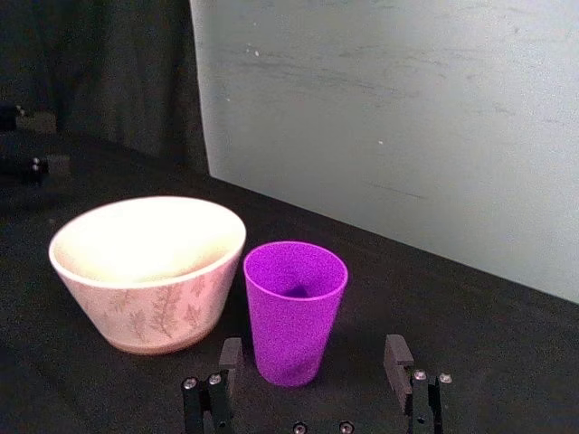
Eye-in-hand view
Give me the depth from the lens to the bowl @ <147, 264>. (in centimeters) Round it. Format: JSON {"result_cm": 32}
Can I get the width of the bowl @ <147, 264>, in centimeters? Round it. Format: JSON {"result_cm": 11}
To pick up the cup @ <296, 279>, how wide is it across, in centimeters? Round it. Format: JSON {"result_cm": 5}
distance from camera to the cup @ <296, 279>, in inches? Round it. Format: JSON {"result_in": 10}
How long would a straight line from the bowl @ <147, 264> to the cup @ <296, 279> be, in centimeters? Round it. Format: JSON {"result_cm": 15}
